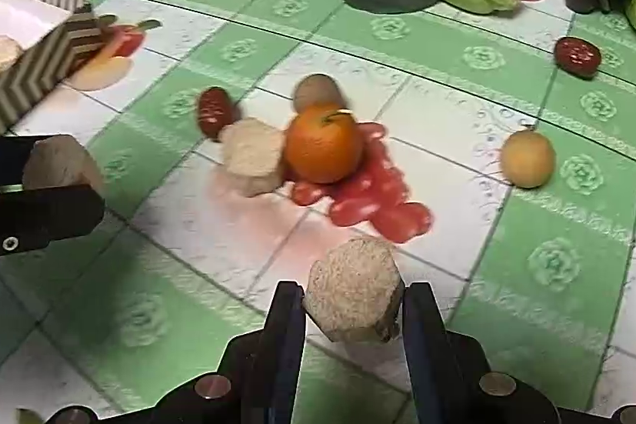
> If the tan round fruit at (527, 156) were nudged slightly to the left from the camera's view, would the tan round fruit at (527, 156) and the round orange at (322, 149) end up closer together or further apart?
closer together
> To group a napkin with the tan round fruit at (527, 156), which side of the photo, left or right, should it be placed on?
right
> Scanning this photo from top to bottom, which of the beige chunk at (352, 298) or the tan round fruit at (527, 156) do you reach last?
the beige chunk
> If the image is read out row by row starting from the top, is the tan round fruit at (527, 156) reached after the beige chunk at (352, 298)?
no
